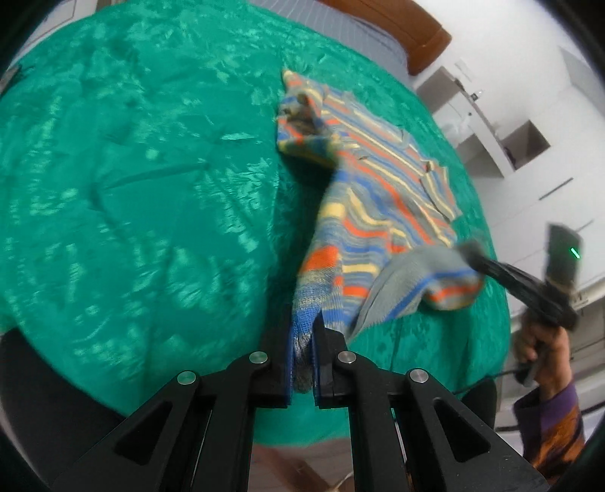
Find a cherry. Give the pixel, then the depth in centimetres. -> Not in view.
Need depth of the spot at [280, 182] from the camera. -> 22.4 centimetres.
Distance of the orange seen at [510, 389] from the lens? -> Orange not visible.
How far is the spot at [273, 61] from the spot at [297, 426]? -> 55.5 centimetres.
